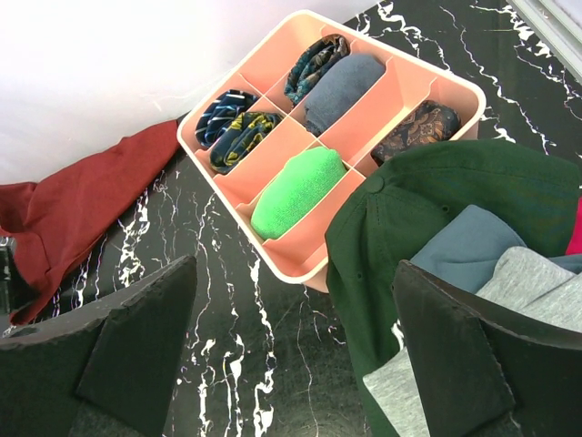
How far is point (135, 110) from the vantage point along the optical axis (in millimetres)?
611

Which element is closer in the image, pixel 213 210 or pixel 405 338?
pixel 405 338

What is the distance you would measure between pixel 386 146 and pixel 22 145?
2.143ft

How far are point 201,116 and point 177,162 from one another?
0.13 metres

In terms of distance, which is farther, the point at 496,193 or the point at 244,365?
the point at 244,365

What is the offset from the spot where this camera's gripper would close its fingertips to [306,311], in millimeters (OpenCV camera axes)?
(14, 75, 228)

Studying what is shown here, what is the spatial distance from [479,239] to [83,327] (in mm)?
231

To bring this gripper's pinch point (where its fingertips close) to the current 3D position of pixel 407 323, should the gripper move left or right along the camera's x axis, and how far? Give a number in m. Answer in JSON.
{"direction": "right", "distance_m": 0.043}

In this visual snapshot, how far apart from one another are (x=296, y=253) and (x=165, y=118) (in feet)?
1.39

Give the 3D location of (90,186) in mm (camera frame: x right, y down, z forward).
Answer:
(-347, -62, 601)

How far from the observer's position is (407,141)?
0.30m

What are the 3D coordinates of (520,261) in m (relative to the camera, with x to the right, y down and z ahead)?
(0.139, 0.024, 0.218)

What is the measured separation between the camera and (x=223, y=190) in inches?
15.44

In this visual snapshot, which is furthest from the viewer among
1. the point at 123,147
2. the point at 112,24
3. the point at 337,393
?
the point at 123,147

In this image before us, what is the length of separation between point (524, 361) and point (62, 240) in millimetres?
743

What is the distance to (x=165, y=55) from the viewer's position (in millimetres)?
535

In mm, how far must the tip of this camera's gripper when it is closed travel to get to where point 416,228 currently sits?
144

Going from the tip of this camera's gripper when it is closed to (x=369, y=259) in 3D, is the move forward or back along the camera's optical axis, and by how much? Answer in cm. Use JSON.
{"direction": "forward", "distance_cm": 12.2}

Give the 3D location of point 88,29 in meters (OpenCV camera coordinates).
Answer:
(-0.283, -0.264, 0.483)

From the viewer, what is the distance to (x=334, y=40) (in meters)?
0.42

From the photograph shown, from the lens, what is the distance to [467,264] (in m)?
0.23

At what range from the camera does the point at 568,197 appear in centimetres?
24.6

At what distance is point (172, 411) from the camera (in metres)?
0.40

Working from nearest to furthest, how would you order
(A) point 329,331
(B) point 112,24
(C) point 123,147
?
(A) point 329,331, (B) point 112,24, (C) point 123,147

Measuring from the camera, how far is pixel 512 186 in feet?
0.83

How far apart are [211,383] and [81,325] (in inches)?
13.84

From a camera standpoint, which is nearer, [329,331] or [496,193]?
[496,193]
